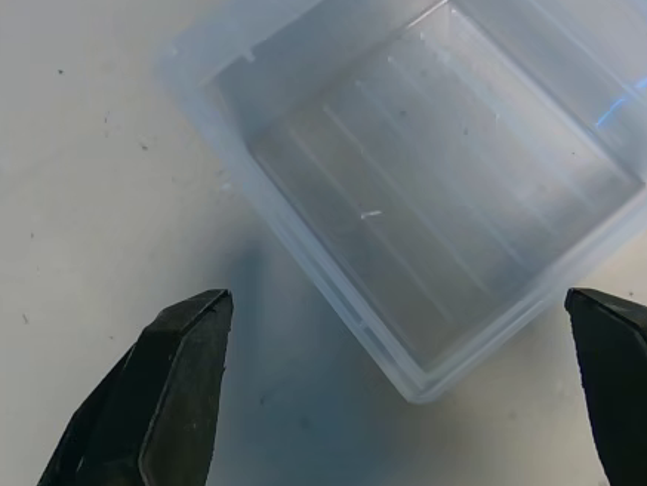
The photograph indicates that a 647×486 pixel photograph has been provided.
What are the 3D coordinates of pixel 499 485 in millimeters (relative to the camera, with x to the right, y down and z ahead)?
(46, 64, 147)

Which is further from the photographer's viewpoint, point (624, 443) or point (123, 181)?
point (123, 181)

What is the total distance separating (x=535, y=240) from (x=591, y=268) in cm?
1.8

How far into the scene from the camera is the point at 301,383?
166mm

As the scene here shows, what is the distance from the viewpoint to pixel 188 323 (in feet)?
0.340

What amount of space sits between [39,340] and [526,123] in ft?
0.544

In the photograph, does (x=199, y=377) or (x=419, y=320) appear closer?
(x=199, y=377)

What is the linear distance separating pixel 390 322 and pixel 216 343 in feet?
0.219

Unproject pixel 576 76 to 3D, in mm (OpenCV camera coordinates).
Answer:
(78, -51, 178)

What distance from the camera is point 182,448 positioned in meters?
0.092

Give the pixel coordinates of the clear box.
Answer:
(450, 166)

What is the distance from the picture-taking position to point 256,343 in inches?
6.77

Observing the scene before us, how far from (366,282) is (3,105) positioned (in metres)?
0.149

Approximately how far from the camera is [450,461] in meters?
0.152

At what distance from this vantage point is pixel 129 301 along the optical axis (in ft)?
0.600

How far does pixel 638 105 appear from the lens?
6.71 inches

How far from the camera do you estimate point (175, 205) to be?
0.630 ft
